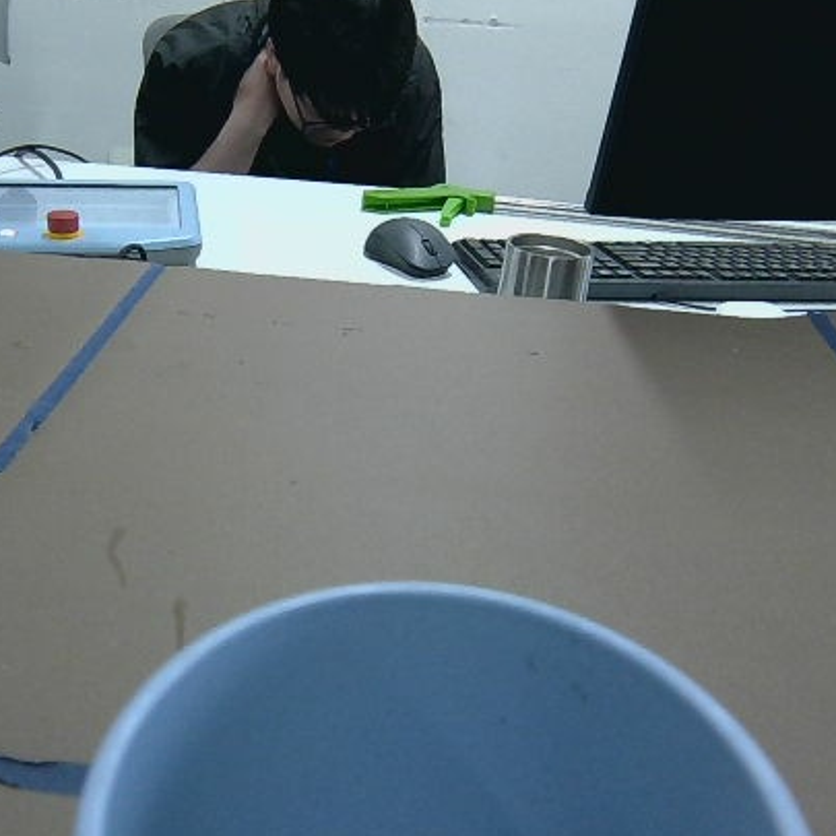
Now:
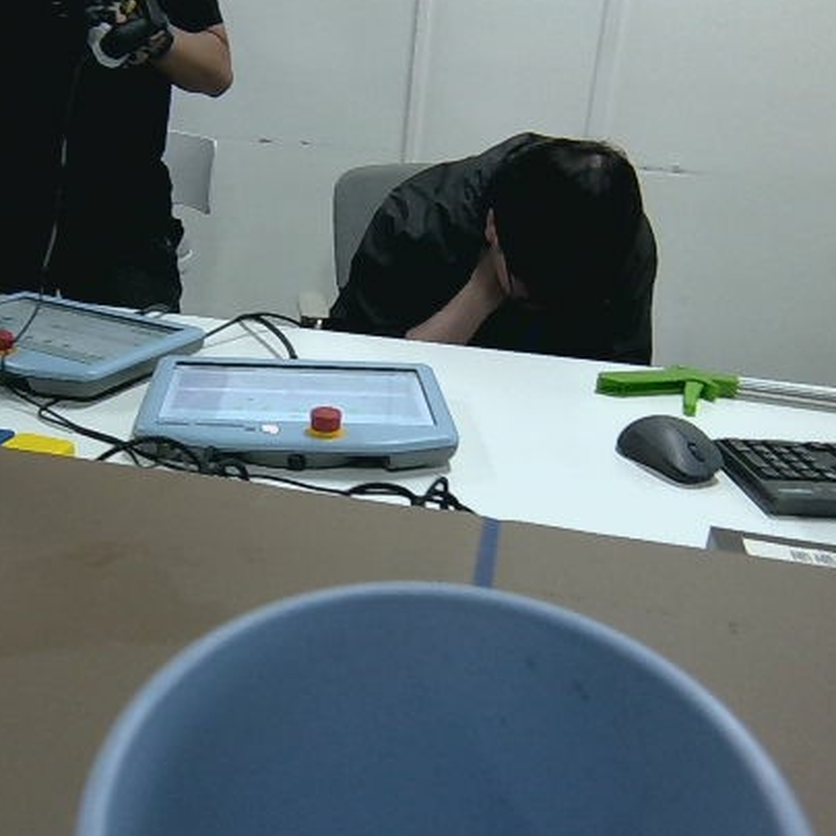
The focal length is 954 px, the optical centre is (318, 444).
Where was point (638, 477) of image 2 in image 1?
[376, 274]
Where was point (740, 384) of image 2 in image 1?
[498, 200]
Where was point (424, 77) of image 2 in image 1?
out of view
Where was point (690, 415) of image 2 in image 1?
[443, 225]
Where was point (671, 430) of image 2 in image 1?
[410, 230]
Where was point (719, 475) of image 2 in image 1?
[451, 269]
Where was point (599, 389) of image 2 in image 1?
[364, 206]
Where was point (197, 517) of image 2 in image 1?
out of view
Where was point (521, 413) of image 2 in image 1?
[280, 226]
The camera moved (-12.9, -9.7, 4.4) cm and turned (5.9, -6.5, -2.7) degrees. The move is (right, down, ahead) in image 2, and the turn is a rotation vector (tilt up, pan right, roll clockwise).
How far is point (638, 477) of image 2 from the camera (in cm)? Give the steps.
Match in image 1: (376, 274)
Lens distortion: small
With the camera's turn undone = (376, 274) rotated by (-5.9, 6.5, 2.7) degrees = (490, 378)
Parallax in x = 490 - 638 = -148 px
Pixels from centre = 490 - 318 = 172 px
Depth = (focal length · move right - pixels from centre · move ahead) / parallax = (954 · (-12.9) - 172 · 4.4) / (-148) = (-12306.6 - 756.8) / (-148) = -13063.4 / (-148) = 88.3 cm
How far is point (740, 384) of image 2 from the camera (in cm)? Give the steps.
Match in image 1: (498, 200)
Lens distortion: small
With the camera's turn undone = (498, 200) rotated by (-5.9, 6.5, 2.7) degrees = (617, 308)
Parallax in x = 617 - 740 = -123 px
Pixels from centre = 617 - 318 = 299 px
Depth = (focal length · move right - pixels from centre · move ahead) / parallax = (954 · (-12.9) - 299 · 4.4) / (-123) = (-12306.6 - 1315.6) / (-123) = -13622.2 / (-123) = 110.7 cm
